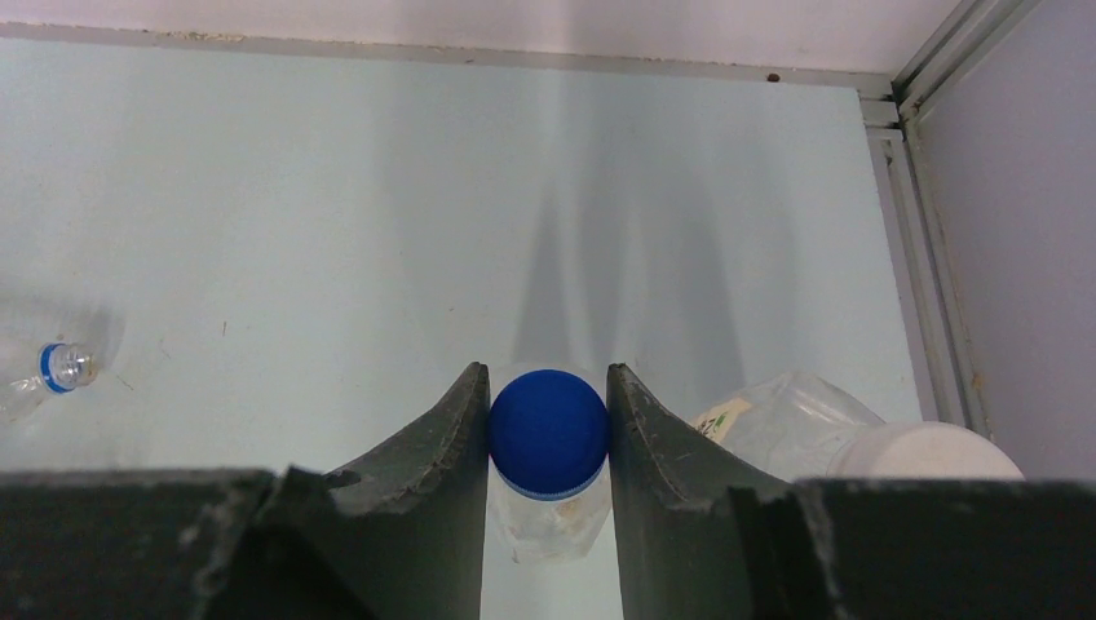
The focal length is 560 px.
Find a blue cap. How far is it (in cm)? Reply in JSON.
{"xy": [549, 416], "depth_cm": 12.5}
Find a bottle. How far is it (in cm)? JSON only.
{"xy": [549, 491], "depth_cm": 12.0}
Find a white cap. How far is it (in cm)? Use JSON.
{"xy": [923, 448], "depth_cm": 12.9}
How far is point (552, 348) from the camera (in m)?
0.37
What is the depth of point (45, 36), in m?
0.45
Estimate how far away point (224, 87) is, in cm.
43.7
